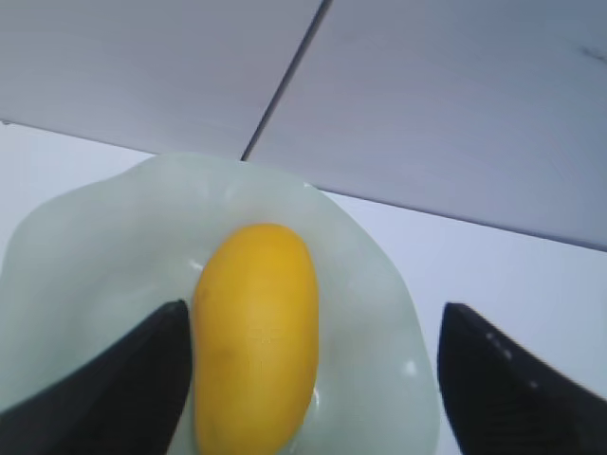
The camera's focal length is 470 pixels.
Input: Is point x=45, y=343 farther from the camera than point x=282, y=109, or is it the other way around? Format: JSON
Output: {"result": "point x=282, y=109"}
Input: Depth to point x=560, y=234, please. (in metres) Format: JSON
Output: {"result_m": 0.409}
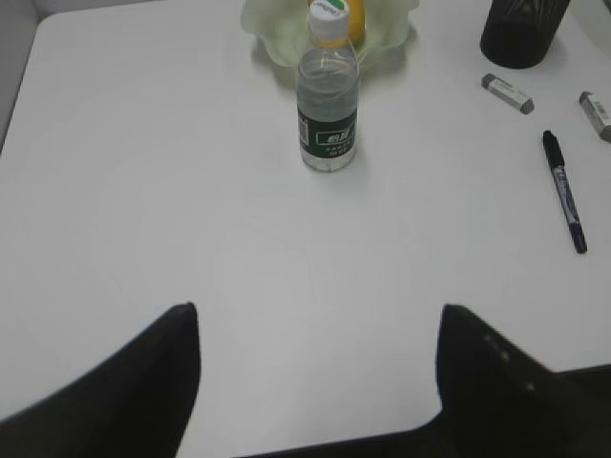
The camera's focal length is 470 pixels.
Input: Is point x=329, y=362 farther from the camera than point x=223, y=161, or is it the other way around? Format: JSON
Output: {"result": "point x=223, y=161"}
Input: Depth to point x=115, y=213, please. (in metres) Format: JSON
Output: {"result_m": 0.476}
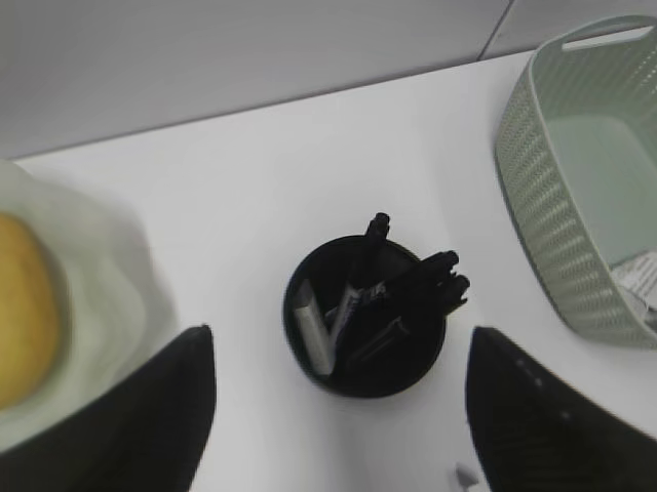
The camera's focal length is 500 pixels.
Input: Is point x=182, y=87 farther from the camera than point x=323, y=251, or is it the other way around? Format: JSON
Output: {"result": "point x=182, y=87"}
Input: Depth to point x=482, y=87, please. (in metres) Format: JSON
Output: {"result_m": 0.410}
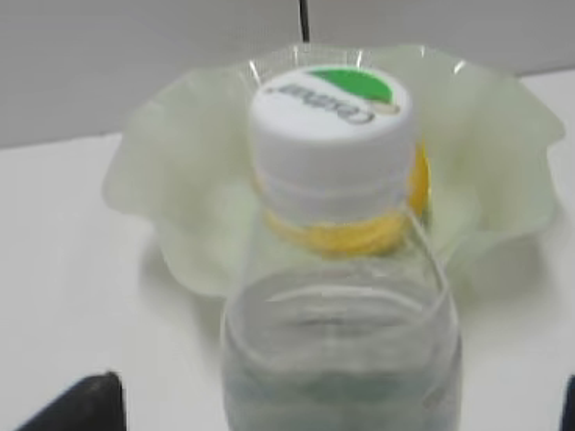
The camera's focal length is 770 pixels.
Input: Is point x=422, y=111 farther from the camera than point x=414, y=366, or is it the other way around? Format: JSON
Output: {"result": "point x=422, y=111"}
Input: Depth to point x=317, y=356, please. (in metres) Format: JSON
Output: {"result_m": 0.158}
